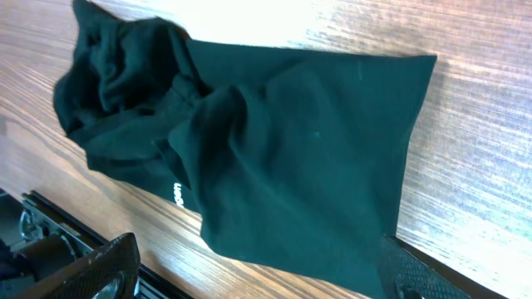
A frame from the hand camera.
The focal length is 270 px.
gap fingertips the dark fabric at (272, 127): 11.0 cm
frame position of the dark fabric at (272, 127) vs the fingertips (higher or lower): higher
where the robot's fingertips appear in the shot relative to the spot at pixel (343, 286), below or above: above
